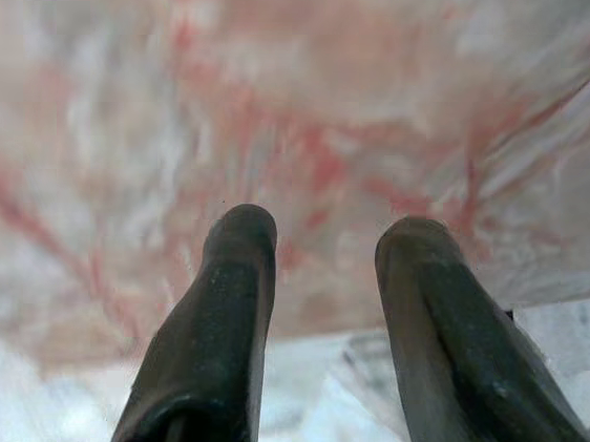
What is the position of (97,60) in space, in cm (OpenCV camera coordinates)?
(-9.8, -8.0, 21.0)

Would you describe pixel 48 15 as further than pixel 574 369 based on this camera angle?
No

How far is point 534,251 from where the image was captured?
1.488 feet

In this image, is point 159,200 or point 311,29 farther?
point 159,200

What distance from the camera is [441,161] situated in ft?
1.013

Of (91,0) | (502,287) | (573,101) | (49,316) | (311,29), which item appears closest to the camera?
(91,0)

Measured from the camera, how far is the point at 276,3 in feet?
0.655

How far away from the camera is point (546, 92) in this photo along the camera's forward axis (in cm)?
27.0

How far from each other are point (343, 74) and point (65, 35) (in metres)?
0.140

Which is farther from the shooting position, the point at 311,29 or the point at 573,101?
the point at 573,101

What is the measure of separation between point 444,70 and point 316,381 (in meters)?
0.670

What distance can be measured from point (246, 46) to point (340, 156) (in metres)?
0.103

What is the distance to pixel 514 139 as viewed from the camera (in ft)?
0.988

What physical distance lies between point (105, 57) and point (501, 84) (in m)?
0.225

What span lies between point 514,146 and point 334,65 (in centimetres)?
16.1

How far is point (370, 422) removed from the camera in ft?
2.464

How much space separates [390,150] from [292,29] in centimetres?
11.4

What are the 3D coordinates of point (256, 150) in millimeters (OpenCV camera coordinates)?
(-25, -45, 274)

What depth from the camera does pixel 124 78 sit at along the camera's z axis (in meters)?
0.220

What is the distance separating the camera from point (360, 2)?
20.5 cm

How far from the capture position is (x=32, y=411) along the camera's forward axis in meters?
0.797

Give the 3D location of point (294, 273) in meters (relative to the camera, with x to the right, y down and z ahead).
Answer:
(-0.001, 0.052, 0.417)

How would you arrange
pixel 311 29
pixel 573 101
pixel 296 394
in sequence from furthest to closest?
pixel 296 394
pixel 573 101
pixel 311 29
